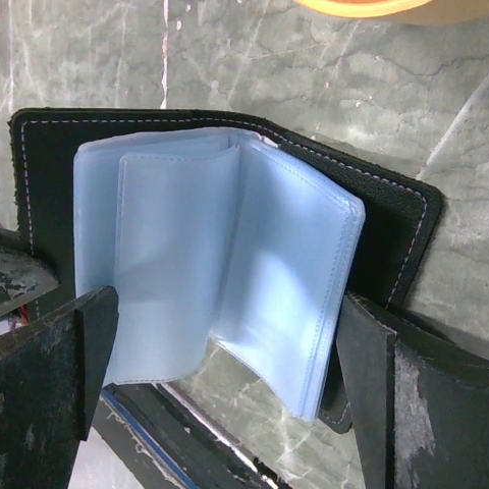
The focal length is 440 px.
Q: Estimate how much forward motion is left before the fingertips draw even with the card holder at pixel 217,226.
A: The card holder at pixel 217,226 is 1.9 centimetres ahead.
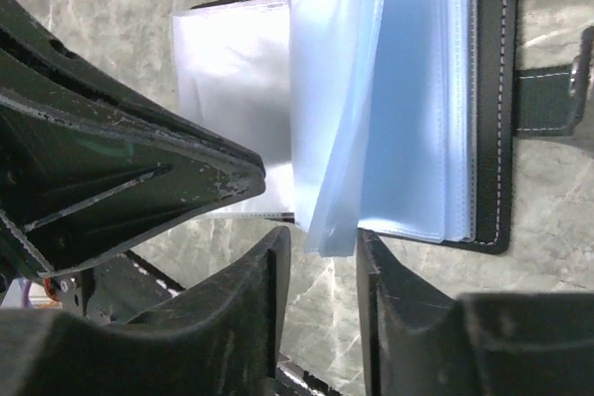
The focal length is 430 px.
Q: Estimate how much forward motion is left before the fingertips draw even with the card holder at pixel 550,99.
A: The card holder at pixel 550,99 is 2.7 centimetres ahead.
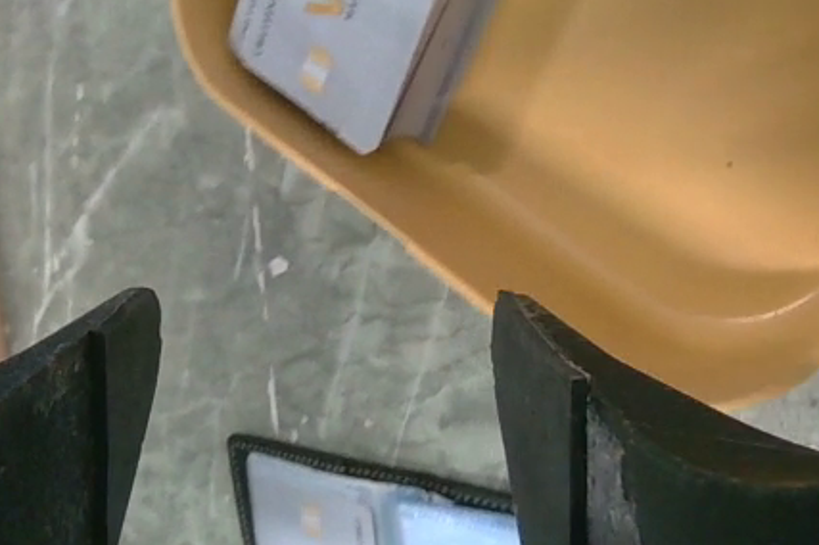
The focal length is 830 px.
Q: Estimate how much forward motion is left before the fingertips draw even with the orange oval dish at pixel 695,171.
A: The orange oval dish at pixel 695,171 is 4.6 centimetres ahead.
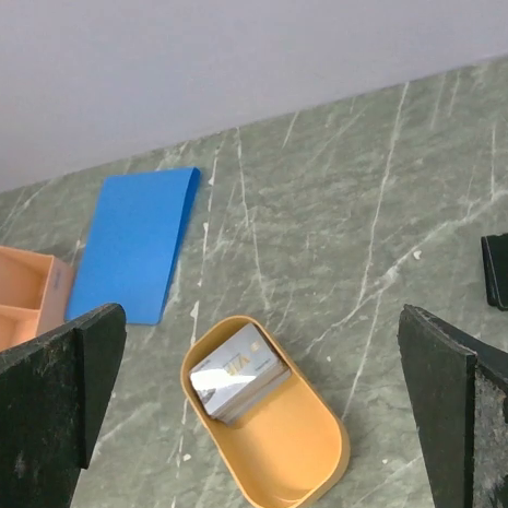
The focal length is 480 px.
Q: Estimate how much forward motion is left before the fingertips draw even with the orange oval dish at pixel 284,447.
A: The orange oval dish at pixel 284,447 is 7.2 centimetres ahead.
